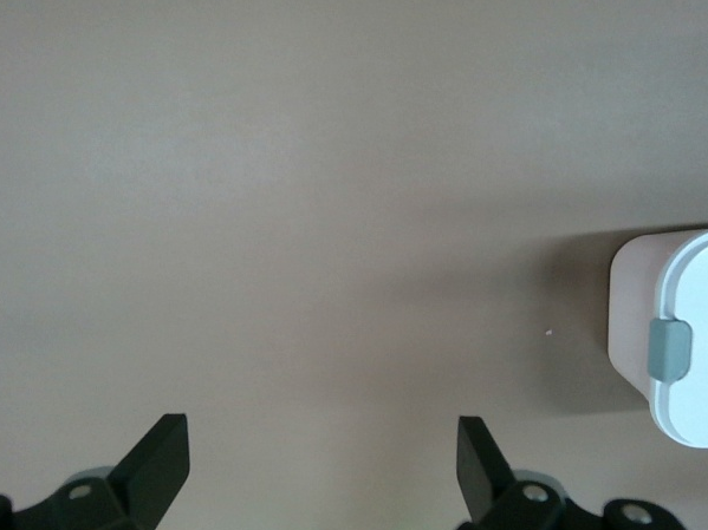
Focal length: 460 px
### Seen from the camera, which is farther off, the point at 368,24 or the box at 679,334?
point at 368,24

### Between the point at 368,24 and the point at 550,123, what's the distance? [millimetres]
249

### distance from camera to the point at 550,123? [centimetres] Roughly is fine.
56

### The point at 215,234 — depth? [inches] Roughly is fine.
23

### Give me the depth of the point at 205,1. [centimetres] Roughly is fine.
53

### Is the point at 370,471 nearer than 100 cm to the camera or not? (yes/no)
Yes.

